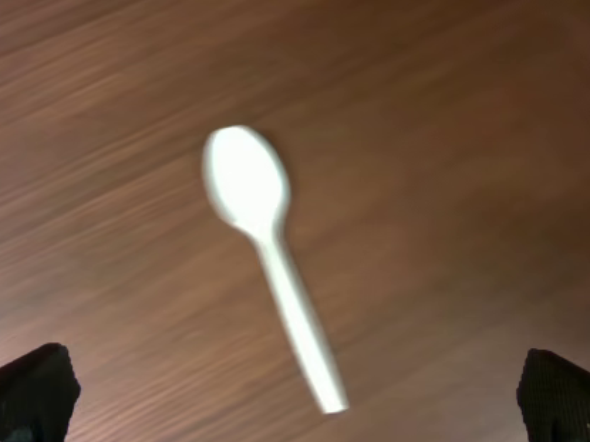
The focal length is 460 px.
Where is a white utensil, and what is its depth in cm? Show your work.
Position in the image: (248, 188)
Opposite edges: (228, 128), (322, 411)
Apparent span = sqrt((322 - 228)^2 + (411 - 128)^2) = 298 px
True span: about 16.5 cm
Depth = focal length * true span / apparent span = 460 * 16.5 / 298 = 25.5 cm
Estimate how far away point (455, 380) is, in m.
0.248
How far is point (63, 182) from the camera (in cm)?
27.9
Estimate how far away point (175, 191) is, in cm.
27.7
